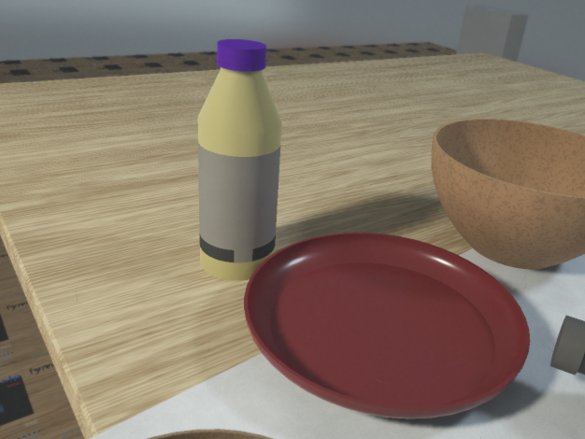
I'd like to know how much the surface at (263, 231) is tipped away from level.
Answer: About 90 degrees.
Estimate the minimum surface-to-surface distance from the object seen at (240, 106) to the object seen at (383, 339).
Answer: About 0.9cm.
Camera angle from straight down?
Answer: About 62 degrees.
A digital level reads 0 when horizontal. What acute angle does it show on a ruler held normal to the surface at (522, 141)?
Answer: About 10 degrees.
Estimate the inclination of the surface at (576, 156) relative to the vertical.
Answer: About 10 degrees.
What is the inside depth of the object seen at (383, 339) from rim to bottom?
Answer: About 1.7cm.
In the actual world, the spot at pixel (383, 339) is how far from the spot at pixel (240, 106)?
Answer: About 16.7cm.
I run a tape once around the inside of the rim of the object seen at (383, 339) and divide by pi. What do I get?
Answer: About 17.1cm.
